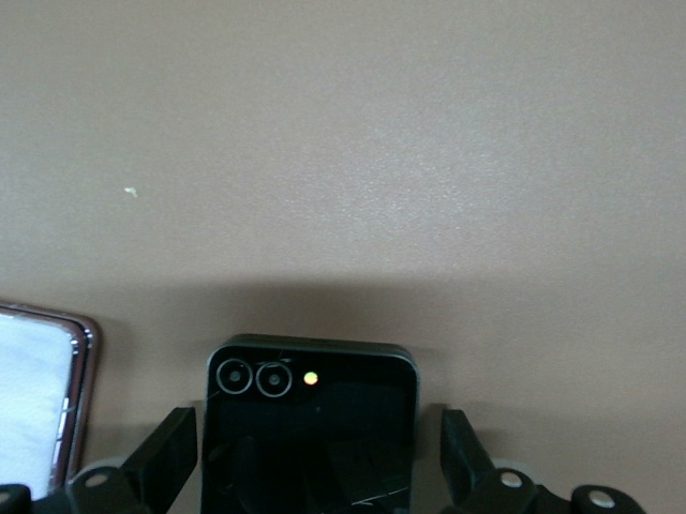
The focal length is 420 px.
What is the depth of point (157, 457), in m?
0.120
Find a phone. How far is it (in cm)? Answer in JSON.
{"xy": [311, 418], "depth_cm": 13.7}
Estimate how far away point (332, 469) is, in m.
0.136
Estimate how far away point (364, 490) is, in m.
0.136
